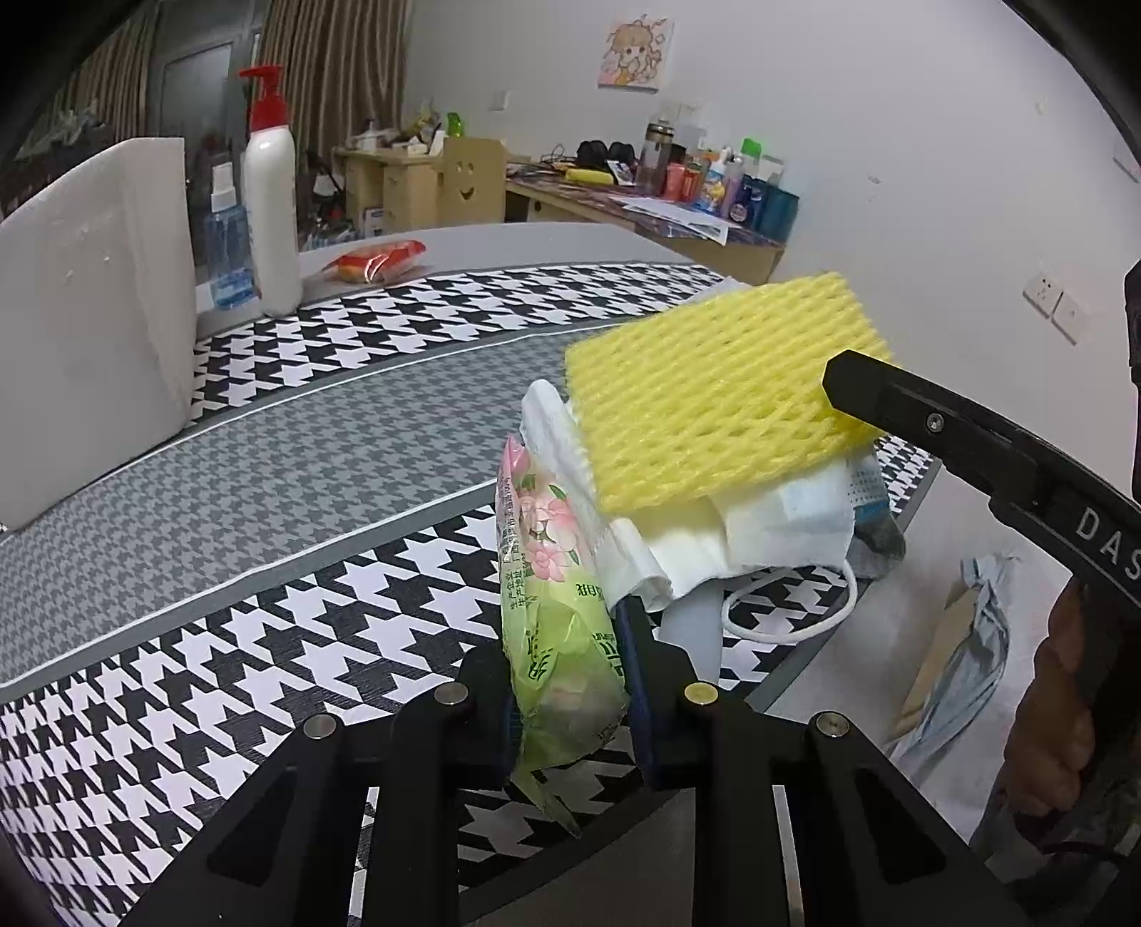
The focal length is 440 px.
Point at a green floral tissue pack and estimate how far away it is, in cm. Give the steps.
Location: (552, 605)
Endpoints: (502, 637), (613, 629)
Apparent span = sqrt((613 - 502)^2 + (637 - 629)^2) = 111 px
Actual span: about 2.4 cm
Distance from the camera = focal length * actual span / apparent span = 440 * 2.4 / 111 = 9.5 cm
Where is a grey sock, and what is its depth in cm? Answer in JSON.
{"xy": [881, 540], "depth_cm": 17.5}
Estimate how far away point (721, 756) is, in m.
0.061
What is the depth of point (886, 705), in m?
0.134
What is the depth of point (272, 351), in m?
0.223
